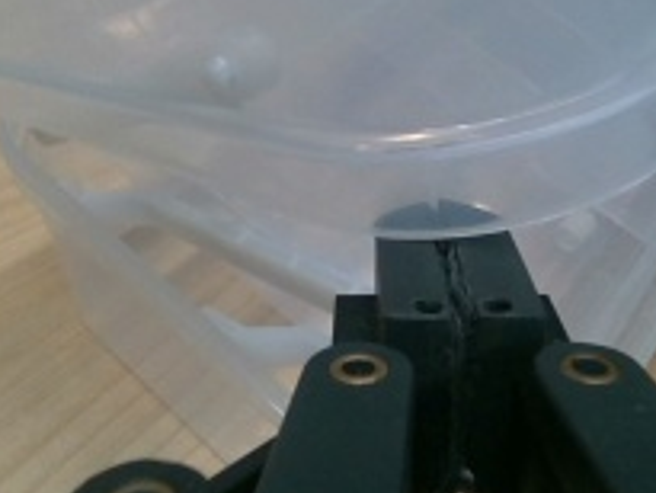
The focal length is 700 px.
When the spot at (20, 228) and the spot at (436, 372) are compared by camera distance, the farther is the spot at (20, 228).
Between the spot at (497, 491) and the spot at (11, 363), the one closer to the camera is the spot at (497, 491).
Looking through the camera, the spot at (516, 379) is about 3.2 inches away.
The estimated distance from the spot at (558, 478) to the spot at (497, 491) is 0.7 inches.
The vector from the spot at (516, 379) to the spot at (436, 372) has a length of 0.4 inches.
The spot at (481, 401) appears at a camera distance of 3.2 inches.
